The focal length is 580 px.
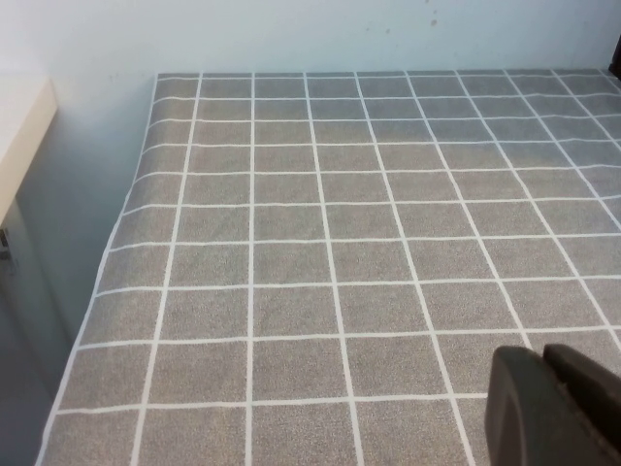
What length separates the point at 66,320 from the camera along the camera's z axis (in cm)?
73.2

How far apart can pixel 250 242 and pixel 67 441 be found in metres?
0.159

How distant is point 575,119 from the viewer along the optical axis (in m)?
0.511

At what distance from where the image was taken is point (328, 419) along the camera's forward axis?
0.923 ft

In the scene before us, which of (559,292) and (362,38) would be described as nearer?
(559,292)

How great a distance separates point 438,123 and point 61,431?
37.1 cm

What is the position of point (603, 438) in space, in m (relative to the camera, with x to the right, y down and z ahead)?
(0.039, 0.026, 0.079)

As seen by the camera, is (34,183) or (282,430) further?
(34,183)

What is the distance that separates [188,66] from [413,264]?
0.318 metres

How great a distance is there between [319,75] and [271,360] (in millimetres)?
344

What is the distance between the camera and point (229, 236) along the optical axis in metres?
0.382

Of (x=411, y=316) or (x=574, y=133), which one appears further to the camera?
(x=574, y=133)

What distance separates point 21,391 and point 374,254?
57.2 cm

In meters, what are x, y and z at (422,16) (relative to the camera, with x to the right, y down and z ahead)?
(0.107, -0.209, 0.549)

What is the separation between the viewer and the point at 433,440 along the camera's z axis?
275 millimetres

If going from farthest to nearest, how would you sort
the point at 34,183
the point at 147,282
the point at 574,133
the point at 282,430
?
1. the point at 34,183
2. the point at 574,133
3. the point at 147,282
4. the point at 282,430

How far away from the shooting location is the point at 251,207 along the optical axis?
407 millimetres

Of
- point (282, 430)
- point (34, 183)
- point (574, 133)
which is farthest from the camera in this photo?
point (34, 183)

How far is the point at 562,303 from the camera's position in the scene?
0.344 m

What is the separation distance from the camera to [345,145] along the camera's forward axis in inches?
18.58

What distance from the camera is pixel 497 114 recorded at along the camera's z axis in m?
0.517

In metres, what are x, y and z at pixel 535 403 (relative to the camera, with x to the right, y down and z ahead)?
(0.034, 0.024, 0.087)

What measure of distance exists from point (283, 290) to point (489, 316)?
119 millimetres
